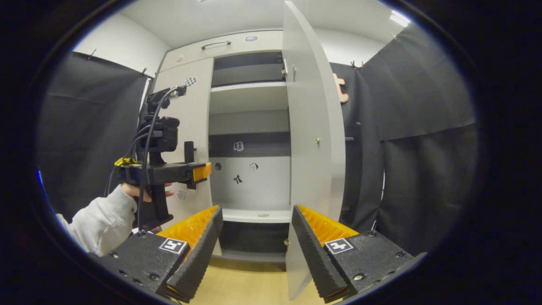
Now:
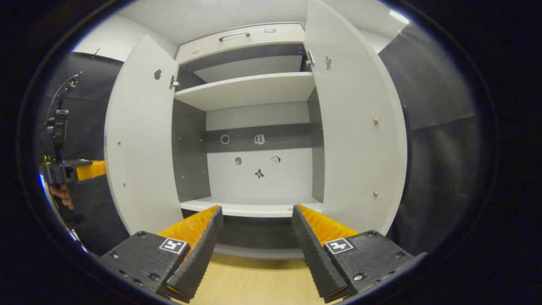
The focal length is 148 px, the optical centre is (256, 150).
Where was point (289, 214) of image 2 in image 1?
[260, 220]
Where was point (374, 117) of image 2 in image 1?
[317, 136]
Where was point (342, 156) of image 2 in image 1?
[301, 169]
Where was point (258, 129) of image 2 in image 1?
[237, 136]
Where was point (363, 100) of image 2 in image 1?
[314, 115]
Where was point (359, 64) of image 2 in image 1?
[312, 75]
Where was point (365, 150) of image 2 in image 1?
[313, 167]
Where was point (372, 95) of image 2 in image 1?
[319, 110]
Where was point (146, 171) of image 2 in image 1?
hidden
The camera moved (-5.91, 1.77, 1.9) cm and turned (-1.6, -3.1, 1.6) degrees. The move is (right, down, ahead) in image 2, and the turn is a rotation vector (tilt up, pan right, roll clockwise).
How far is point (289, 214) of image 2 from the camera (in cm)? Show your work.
Same point in image 1: (260, 220)
Lens distortion: too large to triangulate
Depth by eye ≈ 39.7 cm
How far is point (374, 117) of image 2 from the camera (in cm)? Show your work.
Same point in image 1: (317, 136)
Lens distortion: too large to triangulate
Depth by eye ≈ 12.7 cm
